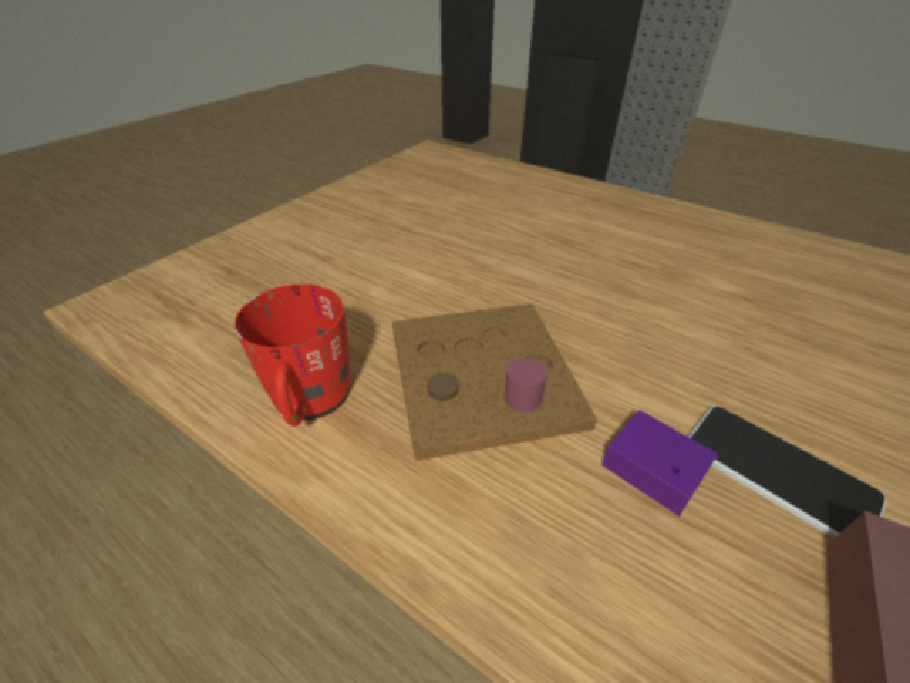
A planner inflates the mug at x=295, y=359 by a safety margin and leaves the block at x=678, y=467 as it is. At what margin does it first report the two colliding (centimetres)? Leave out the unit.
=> 24.6
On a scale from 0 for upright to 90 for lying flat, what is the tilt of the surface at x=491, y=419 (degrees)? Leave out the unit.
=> 90
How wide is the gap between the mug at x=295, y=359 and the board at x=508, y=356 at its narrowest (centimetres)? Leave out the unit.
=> 5.0
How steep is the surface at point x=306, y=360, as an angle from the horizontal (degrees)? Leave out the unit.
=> 87
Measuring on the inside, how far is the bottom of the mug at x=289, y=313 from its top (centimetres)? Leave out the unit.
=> 9.3
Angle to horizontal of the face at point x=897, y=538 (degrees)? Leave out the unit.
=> 0
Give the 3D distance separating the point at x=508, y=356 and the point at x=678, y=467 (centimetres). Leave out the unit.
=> 19.2
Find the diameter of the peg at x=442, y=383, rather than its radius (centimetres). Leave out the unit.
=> 3.1
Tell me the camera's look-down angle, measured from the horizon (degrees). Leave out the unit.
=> 41
